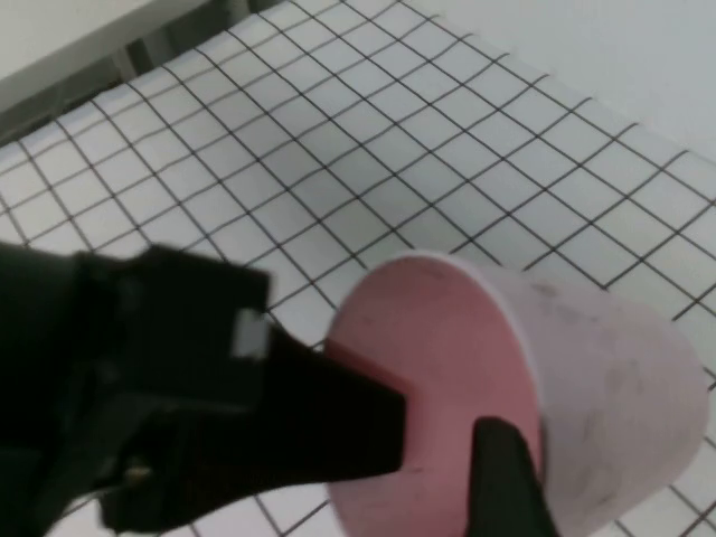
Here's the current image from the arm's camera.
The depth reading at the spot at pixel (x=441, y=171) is 558 millimetres.
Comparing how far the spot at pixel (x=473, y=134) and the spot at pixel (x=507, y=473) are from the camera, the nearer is the spot at pixel (x=507, y=473).
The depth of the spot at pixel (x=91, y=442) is 114 millimetres.
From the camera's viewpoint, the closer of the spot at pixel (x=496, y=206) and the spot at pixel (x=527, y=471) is the spot at pixel (x=527, y=471).
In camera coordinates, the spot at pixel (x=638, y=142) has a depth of 555 millimetres.
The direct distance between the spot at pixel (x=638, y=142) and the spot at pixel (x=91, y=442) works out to 540 millimetres.
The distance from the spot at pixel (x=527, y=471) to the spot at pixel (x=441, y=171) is 481 millimetres.
